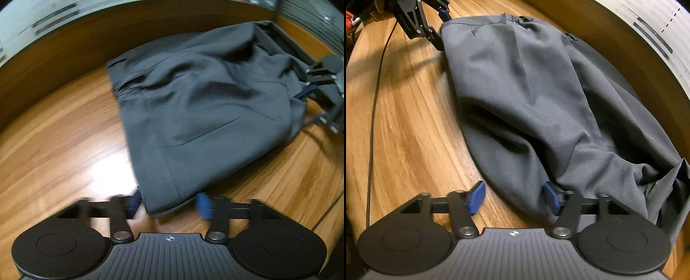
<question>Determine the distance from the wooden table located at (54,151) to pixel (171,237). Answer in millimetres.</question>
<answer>It's about 199 mm.</answer>
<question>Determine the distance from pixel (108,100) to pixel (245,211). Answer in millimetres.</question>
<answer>It's about 221 mm.</answer>
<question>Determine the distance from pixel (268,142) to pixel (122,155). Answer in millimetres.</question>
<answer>It's about 159 mm.</answer>
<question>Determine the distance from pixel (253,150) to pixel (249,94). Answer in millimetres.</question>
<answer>It's about 90 mm.</answer>
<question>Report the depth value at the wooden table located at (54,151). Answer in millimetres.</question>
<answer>It's 173 mm away.</answer>
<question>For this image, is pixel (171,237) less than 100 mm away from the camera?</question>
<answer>Yes.</answer>
